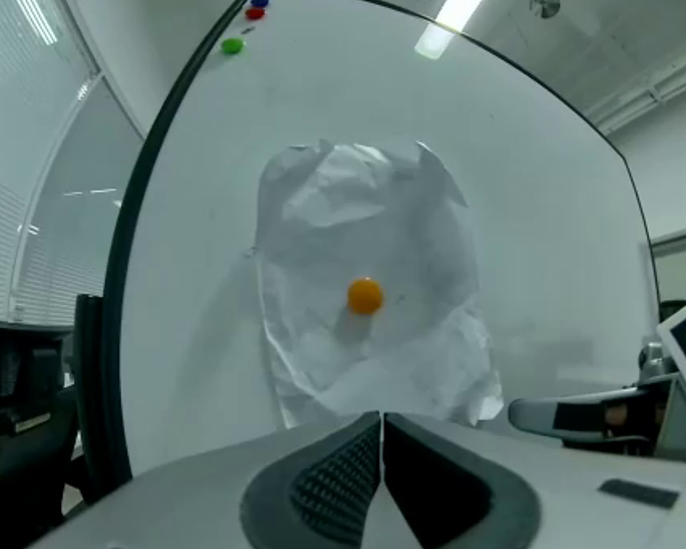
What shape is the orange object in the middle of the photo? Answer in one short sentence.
The orange object is round.
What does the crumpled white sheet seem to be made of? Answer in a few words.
Thin, wrinkled paper
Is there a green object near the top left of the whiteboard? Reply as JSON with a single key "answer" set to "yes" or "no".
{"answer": "yes"}
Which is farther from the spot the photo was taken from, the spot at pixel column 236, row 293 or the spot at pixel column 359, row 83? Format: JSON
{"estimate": "spot at pixel column 359, row 83"}
